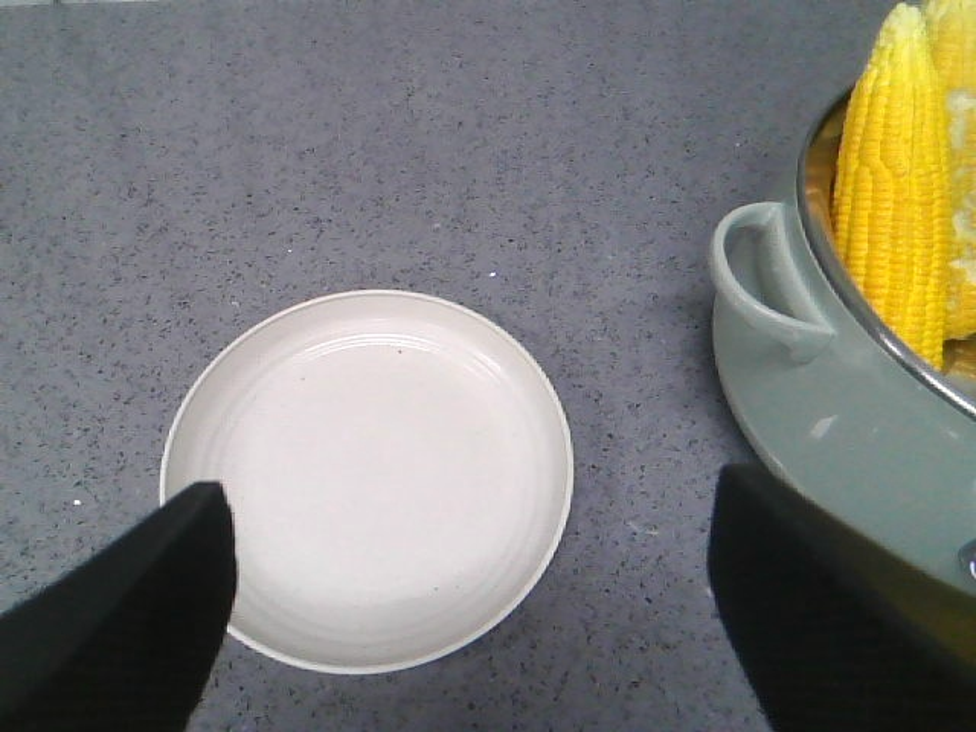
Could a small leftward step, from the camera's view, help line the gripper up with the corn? no
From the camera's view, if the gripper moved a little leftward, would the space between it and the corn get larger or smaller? larger
